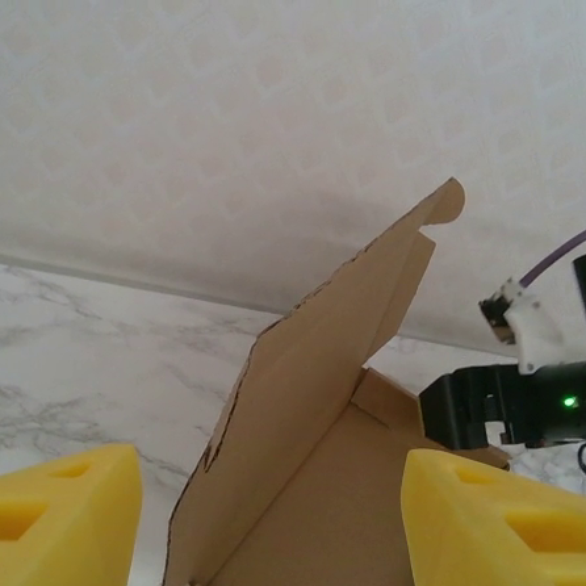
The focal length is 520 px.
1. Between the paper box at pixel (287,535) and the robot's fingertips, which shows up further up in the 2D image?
The robot's fingertips.
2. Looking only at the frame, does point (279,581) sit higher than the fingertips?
No.
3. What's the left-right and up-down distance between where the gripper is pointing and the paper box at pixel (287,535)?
10 mm to the right, 289 mm down.
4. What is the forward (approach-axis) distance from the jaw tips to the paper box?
Around 205 mm.
